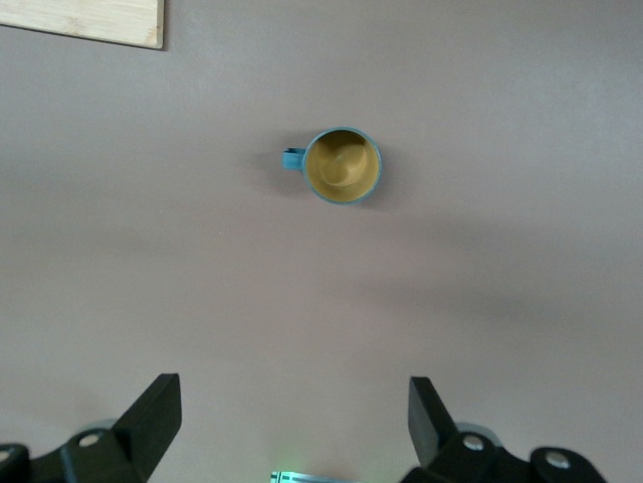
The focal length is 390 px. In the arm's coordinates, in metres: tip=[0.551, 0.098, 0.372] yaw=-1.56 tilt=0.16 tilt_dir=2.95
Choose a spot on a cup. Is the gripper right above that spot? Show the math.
Cup: pixel (340, 163)
Spot straight below the gripper: (321, 211)
Gap right in the image ≈ 0.025 m
Gap up in the image ≈ 0.064 m
Image right, in the arm's axes = (cos(yaw), sin(yaw)) = (cos(-1.56), sin(-1.56)) = (0.011, -1.000)
Image up, in the arm's axes = (-sin(yaw), cos(yaw)) = (1.000, 0.011)
Move = gap right * image right + gap up * image up = 0.025 * (0.011, -1.000) + 0.064 * (1.000, 0.011) = (0.064, -0.024) m
Target = tip + move = (0.551, 0.098) + (0.064, -0.024) = (0.615, 0.074) m
Length of the move = sqrt(0.064^2 + (-0.024)^2) = 0.068 m
Lined up (within 0.02 m)? 0.068 >= 0.02, so no
